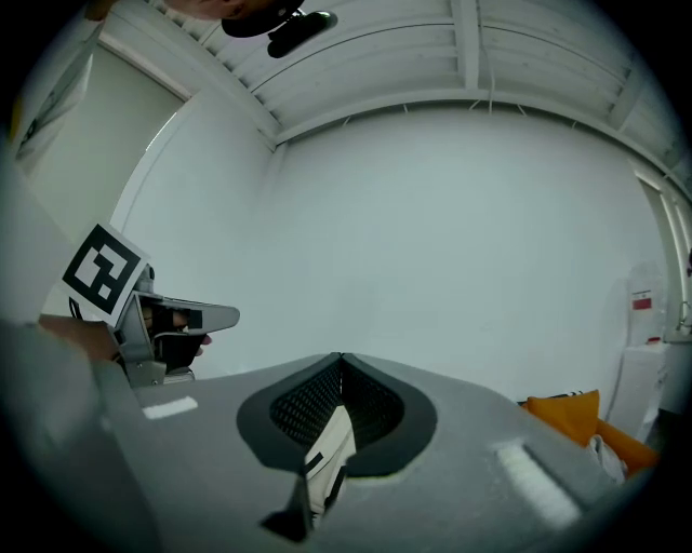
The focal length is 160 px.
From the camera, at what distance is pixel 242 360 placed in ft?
3.634

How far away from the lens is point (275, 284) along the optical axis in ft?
3.612

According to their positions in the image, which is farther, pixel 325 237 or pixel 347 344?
pixel 325 237

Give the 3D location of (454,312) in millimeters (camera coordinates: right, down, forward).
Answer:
(506, 174, 659)

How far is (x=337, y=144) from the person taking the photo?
1.169 meters

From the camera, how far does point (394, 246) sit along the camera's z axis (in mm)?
834

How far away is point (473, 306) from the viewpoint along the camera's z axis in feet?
2.068

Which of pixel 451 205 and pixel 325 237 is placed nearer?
pixel 451 205

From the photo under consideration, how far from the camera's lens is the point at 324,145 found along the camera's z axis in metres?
1.230

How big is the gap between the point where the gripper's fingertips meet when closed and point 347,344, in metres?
0.785

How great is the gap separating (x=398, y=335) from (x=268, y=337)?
33.75 inches

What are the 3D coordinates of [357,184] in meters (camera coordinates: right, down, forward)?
(0.085, -0.608, 1.005)

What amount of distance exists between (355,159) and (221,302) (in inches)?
57.70

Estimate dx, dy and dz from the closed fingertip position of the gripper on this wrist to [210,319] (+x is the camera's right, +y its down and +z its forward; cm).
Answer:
(-13.0, -0.8, 3.0)

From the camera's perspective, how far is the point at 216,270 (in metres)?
1.024

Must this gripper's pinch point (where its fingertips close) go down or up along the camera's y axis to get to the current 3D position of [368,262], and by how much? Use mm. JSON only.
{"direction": "up", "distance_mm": 118}

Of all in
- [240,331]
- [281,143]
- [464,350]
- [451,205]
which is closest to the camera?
[464,350]

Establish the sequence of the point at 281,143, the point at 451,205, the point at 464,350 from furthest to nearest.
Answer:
1. the point at 281,143
2. the point at 451,205
3. the point at 464,350

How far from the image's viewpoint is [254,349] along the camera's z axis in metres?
1.074

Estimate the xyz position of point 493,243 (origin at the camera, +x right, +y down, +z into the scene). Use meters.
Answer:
(0.735, -0.156, 0.633)

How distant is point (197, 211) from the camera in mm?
863

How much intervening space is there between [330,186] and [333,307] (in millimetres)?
845

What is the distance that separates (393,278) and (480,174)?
2.714 feet

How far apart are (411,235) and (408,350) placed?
0.575 m

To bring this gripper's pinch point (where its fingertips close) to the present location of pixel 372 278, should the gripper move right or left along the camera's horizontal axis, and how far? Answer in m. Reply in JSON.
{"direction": "right", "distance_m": 0.153}

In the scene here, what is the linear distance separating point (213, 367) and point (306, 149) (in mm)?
2027

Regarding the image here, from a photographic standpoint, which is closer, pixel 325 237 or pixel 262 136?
pixel 325 237
